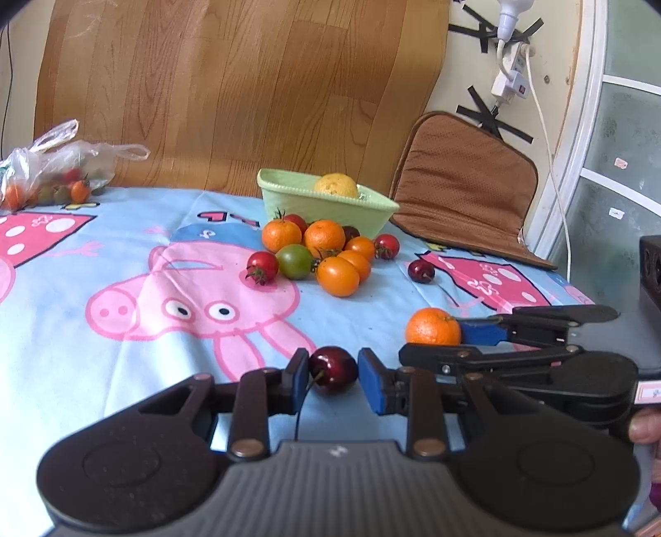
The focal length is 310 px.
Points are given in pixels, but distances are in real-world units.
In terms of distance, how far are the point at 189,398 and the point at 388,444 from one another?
0.187 ft

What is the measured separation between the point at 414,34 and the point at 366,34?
8.8 cm

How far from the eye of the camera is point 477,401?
7.7cm

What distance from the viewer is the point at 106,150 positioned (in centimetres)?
32.5

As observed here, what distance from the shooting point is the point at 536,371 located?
11.6 centimetres

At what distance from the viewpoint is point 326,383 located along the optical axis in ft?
0.478

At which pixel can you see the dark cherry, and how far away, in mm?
(333, 369), 145 mm

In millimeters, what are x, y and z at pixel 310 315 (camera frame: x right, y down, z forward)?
(-19, 22, 217)

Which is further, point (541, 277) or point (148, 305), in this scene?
point (541, 277)

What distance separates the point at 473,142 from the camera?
0.521 meters

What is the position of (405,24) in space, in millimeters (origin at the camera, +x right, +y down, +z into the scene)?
(115, -445, 375)

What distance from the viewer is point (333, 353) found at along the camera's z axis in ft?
0.490

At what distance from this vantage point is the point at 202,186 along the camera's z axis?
460 mm

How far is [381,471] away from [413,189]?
1.842ft

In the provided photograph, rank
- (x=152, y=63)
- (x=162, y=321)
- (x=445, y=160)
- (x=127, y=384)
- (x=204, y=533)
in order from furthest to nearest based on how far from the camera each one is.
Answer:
(x=445, y=160)
(x=152, y=63)
(x=162, y=321)
(x=127, y=384)
(x=204, y=533)

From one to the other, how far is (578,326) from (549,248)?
0.632 m

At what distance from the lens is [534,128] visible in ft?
1.785

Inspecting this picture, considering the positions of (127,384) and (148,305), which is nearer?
(127,384)
